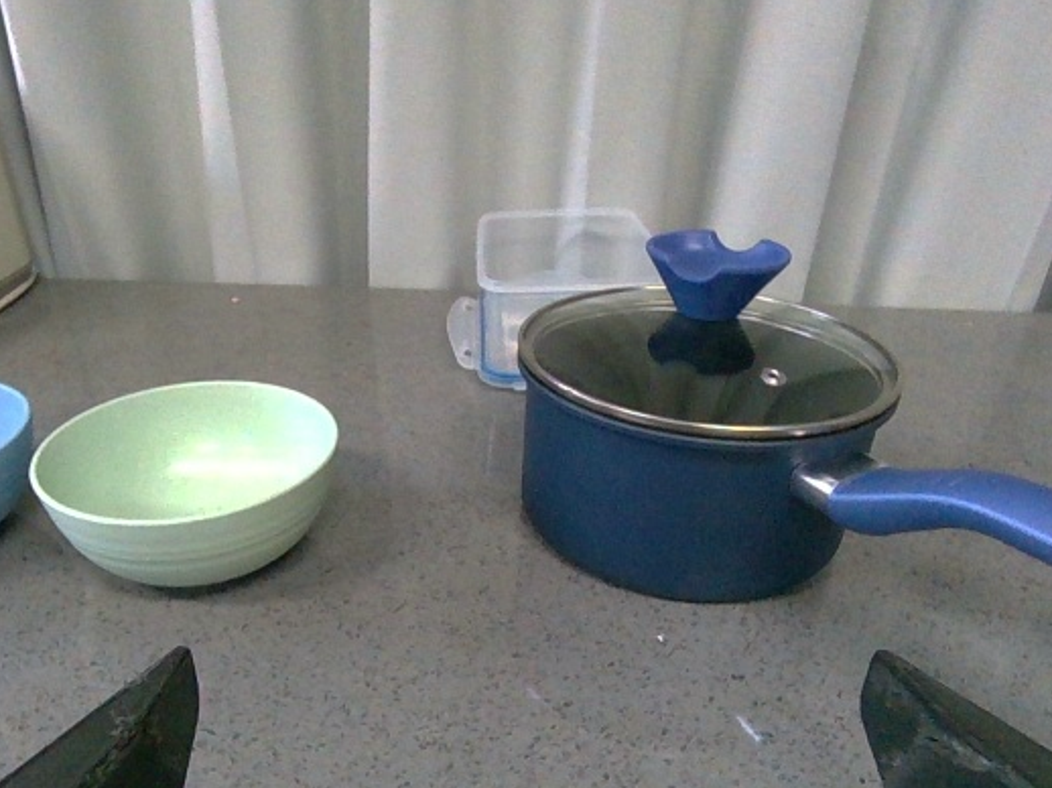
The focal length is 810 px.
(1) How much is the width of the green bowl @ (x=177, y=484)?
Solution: Around 4.8in
